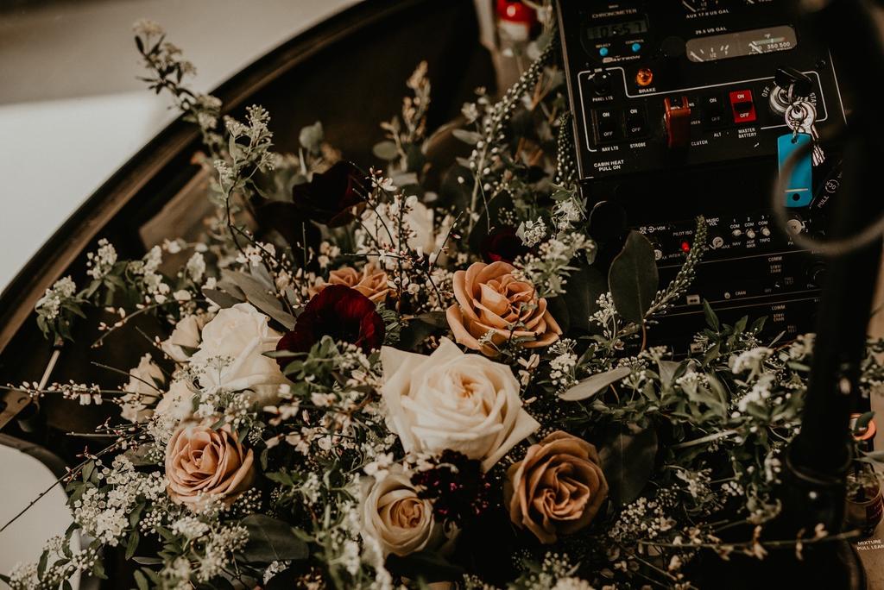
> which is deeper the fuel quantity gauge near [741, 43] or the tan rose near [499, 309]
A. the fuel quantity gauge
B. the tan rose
A. the fuel quantity gauge
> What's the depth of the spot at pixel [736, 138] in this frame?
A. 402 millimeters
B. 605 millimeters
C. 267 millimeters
B. 605 millimeters
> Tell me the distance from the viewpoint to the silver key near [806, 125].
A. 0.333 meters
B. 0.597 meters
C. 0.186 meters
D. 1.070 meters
B. 0.597 meters
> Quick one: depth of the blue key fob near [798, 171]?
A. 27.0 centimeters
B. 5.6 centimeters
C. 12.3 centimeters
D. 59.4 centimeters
D. 59.4 centimeters
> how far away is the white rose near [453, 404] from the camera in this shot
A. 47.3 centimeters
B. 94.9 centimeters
A. 47.3 centimeters
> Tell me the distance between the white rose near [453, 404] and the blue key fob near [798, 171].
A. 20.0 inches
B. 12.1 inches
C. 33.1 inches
B. 12.1 inches
